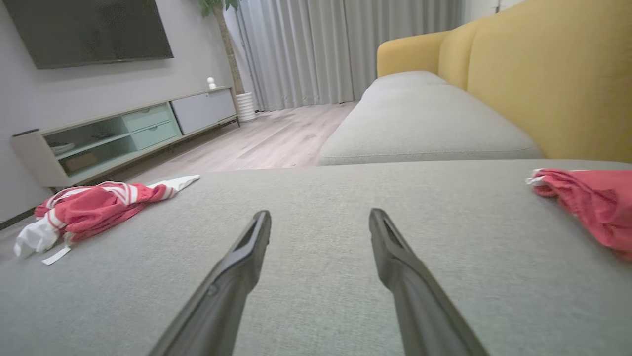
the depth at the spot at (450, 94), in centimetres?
Maybe 101.2 centimetres.

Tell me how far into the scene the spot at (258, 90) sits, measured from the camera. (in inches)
Somewhere near 153.9 inches.

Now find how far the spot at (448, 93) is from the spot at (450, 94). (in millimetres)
That's roughly 30 millimetres.

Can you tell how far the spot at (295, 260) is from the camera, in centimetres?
25.5 centimetres, roughly.

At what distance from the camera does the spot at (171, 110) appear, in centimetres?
Estimated at 219.4 centimetres.

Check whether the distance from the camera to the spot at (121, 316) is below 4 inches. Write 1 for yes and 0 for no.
0

